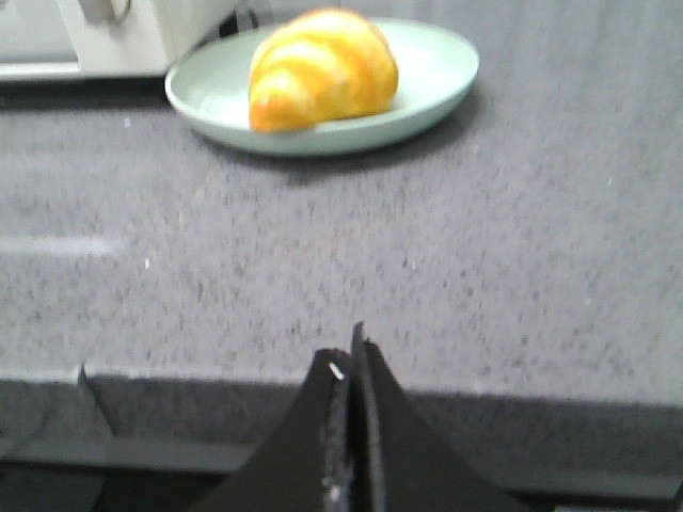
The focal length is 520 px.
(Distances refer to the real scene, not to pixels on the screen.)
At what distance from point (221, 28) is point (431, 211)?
0.31m

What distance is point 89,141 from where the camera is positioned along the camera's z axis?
337mm

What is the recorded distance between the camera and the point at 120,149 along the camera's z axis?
1.062ft

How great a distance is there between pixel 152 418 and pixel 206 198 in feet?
0.38

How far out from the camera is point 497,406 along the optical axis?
16.7cm

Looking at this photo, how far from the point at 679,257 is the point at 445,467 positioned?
0.18 m

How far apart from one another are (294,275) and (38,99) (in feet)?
0.99

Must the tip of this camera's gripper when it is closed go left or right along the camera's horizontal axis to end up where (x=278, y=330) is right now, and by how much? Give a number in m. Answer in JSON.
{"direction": "left", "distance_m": 0.025}

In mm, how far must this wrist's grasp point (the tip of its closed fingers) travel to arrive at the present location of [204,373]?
80

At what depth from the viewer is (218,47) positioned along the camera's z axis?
380 mm

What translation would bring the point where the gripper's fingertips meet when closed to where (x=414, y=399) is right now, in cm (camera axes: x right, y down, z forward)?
(2.2, 1.8, 5.4)

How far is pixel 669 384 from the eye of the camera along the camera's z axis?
0.534ft

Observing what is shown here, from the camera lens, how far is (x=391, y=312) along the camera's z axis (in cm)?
19.5

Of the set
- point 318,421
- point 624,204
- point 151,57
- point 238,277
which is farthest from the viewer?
point 151,57

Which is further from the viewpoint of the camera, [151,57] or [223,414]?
[151,57]

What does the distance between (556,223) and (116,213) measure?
210mm

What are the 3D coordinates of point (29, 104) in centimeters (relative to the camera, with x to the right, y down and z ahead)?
(-22.9, -10.4, 39.4)

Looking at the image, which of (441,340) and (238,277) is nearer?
(441,340)

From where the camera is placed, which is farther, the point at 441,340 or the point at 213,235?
the point at 213,235

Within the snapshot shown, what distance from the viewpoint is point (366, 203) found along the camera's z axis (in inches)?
10.12

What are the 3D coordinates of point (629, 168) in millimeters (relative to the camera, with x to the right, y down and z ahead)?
(146, -38, 266)

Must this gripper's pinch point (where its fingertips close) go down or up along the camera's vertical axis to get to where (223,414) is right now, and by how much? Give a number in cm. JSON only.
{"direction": "down", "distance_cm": 2.8}

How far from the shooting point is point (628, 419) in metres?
0.16

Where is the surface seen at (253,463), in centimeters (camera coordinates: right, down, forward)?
(-1.2, 3.0, 7.2)

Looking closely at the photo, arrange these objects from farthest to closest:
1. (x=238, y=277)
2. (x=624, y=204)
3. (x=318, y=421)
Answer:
1. (x=624, y=204)
2. (x=238, y=277)
3. (x=318, y=421)

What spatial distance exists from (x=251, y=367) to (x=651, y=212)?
0.18 m

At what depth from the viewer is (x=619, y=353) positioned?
0.568 feet
